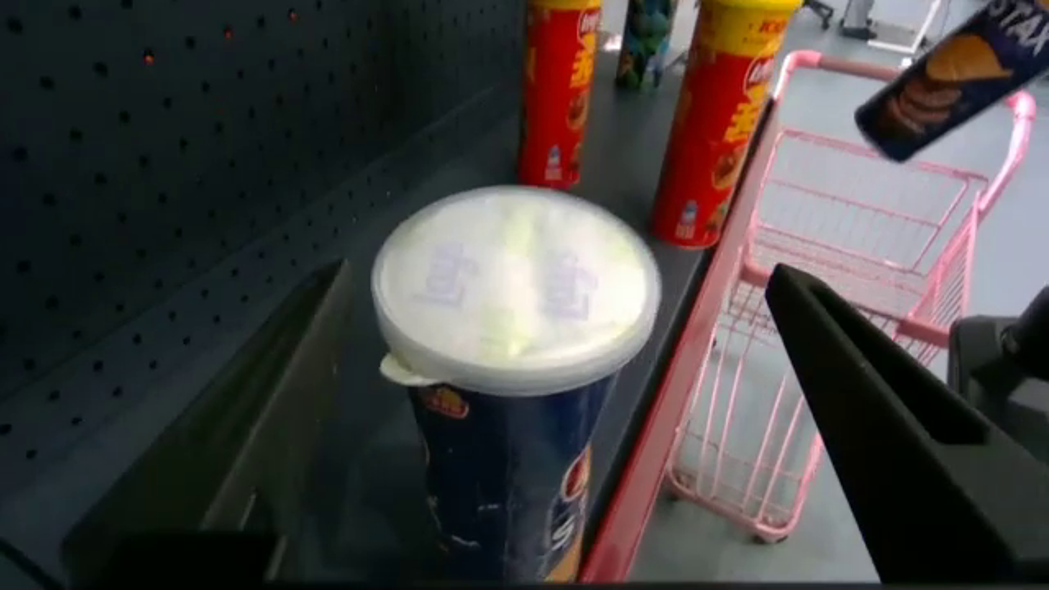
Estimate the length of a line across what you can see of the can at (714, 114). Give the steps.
Actual size ≈ 6.2 cm
Opposite edges: (678, 102), (752, 128)
Apparent size = √((752 − 678)² + (128 − 102)²) = 78 px
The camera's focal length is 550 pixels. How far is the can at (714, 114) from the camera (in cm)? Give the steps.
Distance from the camera = focal length × actual size / apparent size = 550 × 6.2 / 78 = 43.7 cm
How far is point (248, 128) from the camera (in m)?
0.370
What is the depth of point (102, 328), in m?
0.323
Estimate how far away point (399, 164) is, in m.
0.528
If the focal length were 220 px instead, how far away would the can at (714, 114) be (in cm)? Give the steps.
Distance from the camera = focal length × actual size / apparent size = 220 × 6.2 / 78 = 17.5 cm
